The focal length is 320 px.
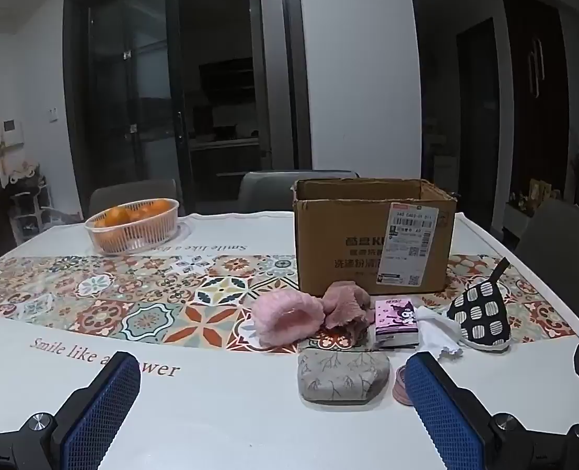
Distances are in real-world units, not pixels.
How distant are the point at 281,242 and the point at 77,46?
6.855 ft

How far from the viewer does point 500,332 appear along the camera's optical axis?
1.037 feet

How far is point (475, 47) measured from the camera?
251.4cm

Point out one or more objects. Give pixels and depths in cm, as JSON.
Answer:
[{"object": "white table", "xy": [224, 457], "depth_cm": 22.8}, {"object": "white cloth", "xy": [440, 331], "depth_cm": 35.7}, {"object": "open cardboard box", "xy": [373, 234], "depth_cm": 43.5}, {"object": "purple tissue pack", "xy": [396, 322], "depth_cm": 35.9}, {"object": "dusty-pink scrunchie", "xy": [347, 305], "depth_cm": 35.6}, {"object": "black-and-white patterned pouch", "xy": [482, 318], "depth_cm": 33.7}]

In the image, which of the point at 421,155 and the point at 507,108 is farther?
the point at 507,108

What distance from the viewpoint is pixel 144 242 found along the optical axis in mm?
701

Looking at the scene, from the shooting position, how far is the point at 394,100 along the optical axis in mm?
1498

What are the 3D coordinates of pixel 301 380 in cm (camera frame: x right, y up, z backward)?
(1.3, -14.0, -28.8)

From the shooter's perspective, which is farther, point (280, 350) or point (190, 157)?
point (190, 157)

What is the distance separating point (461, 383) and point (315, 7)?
172.0cm

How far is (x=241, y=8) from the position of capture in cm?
295.3

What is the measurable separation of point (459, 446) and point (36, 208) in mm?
2424

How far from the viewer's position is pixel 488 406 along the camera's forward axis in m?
0.252

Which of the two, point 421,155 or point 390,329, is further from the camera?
point 421,155

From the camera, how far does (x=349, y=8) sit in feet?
4.404

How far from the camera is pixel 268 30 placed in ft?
5.255

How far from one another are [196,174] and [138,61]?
211.3cm

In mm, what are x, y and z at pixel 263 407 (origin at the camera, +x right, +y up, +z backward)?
(-24, -170, -286)
